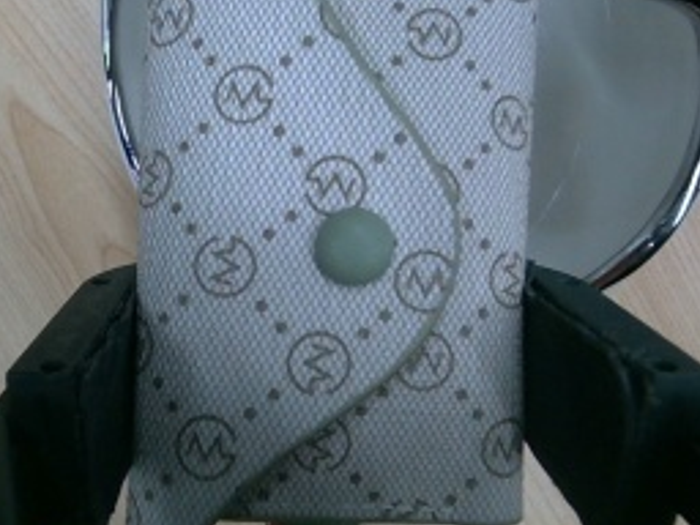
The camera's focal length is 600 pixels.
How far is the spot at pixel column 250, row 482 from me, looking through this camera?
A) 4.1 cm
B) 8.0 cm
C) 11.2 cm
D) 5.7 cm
B
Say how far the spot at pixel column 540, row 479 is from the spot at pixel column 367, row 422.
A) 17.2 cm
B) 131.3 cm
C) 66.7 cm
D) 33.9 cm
A
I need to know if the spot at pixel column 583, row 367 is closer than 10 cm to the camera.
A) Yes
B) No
A
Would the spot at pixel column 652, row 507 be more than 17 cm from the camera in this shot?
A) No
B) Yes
A
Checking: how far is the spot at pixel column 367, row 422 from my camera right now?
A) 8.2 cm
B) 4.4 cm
A
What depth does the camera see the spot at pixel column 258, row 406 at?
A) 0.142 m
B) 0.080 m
B
